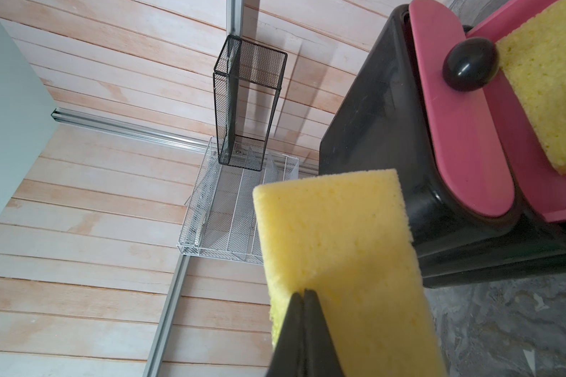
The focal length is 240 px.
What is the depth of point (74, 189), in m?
0.738
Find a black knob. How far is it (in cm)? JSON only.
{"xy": [471, 62], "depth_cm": 14.9}
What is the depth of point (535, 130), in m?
0.171
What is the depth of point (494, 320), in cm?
26.0
